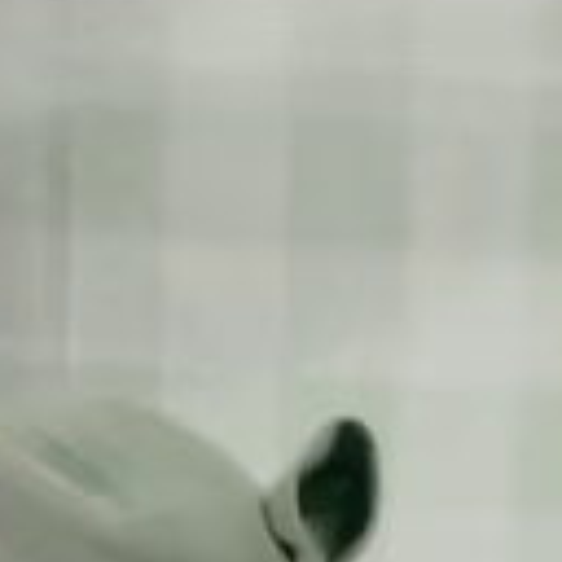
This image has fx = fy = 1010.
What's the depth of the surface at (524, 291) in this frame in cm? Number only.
34.0
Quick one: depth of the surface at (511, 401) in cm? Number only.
33.8
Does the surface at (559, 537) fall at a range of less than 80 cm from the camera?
Yep
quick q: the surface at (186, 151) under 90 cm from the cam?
Yep
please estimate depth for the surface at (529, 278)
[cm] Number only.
34.0
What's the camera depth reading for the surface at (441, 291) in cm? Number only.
34.2
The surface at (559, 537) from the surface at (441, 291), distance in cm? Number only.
9.3
